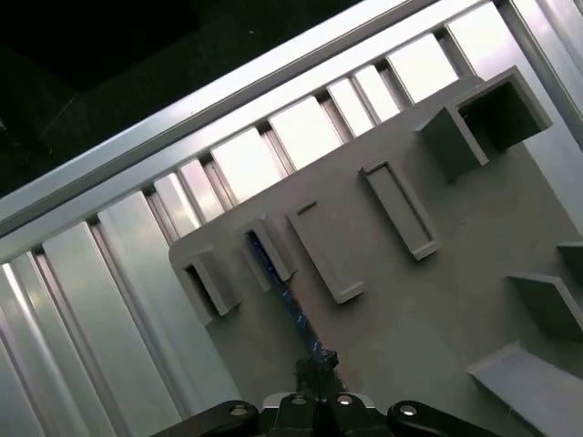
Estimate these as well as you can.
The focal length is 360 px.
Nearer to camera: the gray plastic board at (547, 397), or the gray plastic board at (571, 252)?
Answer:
gray plastic board at (547, 397)
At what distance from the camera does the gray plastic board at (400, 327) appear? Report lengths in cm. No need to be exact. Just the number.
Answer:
20
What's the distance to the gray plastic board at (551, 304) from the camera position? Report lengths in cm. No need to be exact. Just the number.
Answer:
17
